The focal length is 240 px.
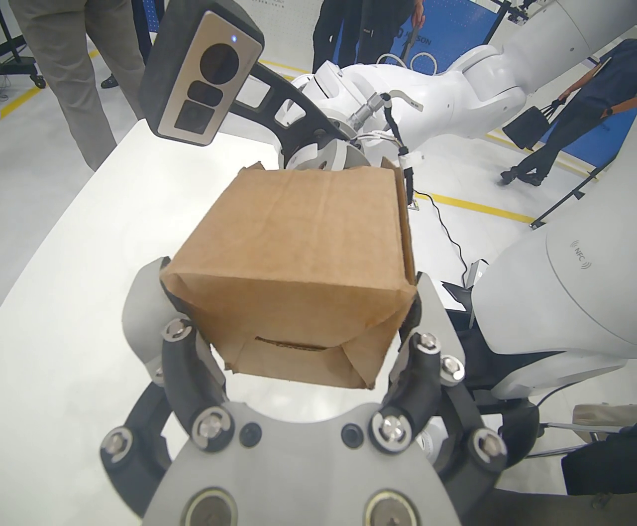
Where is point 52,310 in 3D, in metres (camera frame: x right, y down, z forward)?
(-0.340, 0.058, 0.297)

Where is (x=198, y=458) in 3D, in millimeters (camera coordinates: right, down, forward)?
(-25, 44, 53)

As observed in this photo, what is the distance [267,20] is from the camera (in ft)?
6.98

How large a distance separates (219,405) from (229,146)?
649mm

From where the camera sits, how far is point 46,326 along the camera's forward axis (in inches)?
11.23

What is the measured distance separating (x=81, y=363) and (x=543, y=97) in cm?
446.4

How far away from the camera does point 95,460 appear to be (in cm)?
23.0

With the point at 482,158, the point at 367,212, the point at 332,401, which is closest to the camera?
the point at 367,212

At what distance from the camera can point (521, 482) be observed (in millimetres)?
798

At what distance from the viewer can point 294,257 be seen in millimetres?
81

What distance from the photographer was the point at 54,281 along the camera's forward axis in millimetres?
318

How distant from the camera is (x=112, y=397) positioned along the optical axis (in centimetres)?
26.7

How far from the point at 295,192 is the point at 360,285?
2.35 inches

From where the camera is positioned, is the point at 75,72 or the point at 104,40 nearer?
the point at 75,72

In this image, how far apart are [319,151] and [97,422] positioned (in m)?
0.36

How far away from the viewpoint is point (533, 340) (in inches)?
13.07

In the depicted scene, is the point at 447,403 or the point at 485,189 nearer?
the point at 447,403

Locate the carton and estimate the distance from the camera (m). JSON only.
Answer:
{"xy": [298, 260], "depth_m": 0.080}
